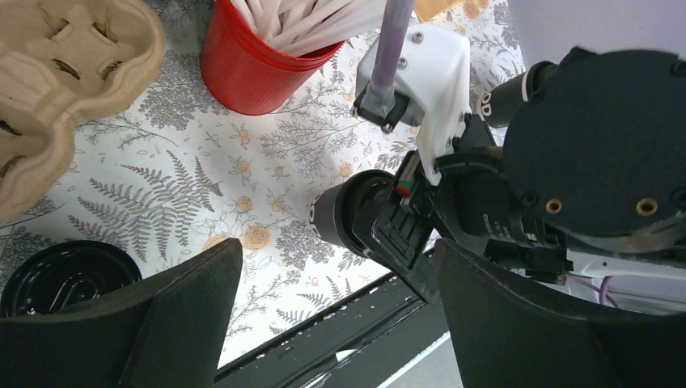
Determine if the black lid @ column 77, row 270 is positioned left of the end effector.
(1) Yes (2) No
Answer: 1
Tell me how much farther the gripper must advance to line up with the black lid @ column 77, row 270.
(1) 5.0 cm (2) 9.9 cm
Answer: 1
